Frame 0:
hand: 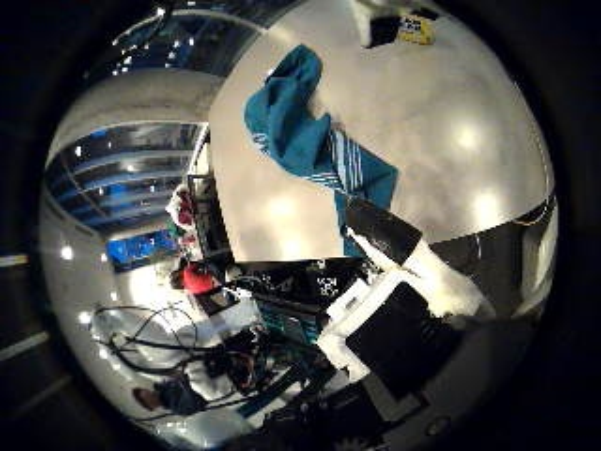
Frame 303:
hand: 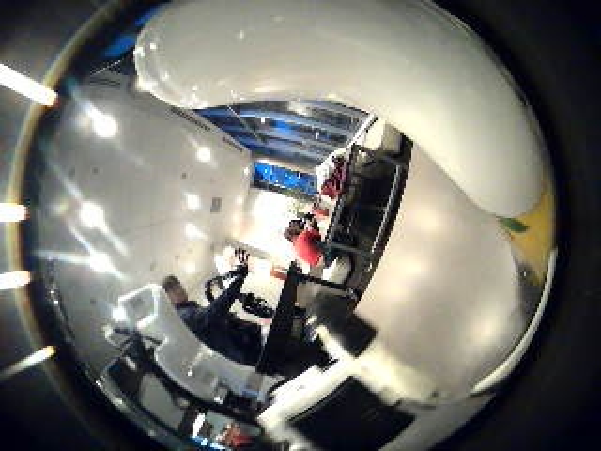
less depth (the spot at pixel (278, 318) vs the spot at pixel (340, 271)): the spot at pixel (278, 318)
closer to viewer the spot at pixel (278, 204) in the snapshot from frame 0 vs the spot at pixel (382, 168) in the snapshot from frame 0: the spot at pixel (382, 168) in the snapshot from frame 0
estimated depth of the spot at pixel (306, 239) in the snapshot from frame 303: 1.890 m
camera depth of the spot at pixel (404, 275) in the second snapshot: 0.214 m
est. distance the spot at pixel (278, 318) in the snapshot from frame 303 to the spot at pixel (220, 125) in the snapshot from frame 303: 5.268 m
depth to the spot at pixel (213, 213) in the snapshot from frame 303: 4.317 m
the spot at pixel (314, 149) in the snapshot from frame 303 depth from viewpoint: 4.478 m
